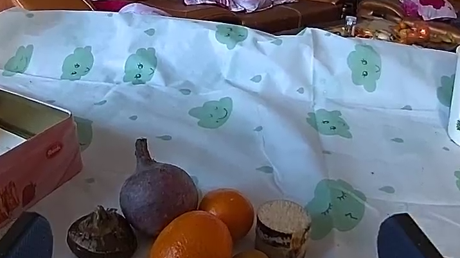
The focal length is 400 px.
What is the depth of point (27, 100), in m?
0.321
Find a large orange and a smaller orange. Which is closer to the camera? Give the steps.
Large orange: at (189, 255), depth ≈ 18.8 cm
Smaller orange: at (225, 203), depth ≈ 23.0 cm
Compare the depths: 18.8 < 23.0
Closer: large orange
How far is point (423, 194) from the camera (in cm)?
28.2
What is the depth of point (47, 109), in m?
0.311
